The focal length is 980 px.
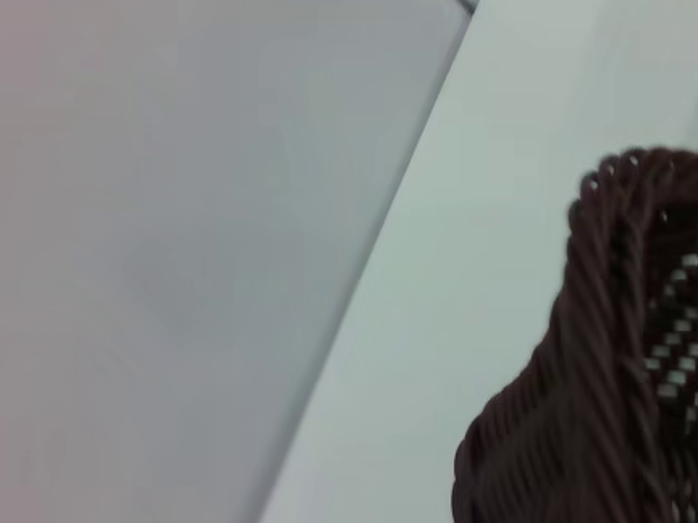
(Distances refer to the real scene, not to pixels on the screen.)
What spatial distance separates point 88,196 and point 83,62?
0.055 metres

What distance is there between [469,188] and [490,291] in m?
0.061

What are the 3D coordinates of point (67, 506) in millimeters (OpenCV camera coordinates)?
(-122, 106, 432)

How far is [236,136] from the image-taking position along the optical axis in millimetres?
463

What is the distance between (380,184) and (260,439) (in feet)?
0.503

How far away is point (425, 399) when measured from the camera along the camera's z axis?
19.26 inches

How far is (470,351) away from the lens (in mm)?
481

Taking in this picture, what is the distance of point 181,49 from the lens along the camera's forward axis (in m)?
0.430

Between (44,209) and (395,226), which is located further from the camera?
(395,226)

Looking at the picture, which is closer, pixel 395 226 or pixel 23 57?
pixel 23 57

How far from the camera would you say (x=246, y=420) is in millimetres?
512

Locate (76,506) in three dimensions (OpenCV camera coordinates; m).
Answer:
(-0.119, 0.107, 0.437)

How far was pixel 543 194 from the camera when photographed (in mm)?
482

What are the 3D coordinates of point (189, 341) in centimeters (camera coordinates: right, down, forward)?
(-7.6, 3.8, 47.0)

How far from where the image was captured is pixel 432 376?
1.609 feet

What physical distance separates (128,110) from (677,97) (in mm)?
248

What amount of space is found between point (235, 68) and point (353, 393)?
0.179m

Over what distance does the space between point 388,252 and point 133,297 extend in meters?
0.151

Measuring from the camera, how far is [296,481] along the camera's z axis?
522 millimetres

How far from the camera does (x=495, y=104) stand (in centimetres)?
52.3
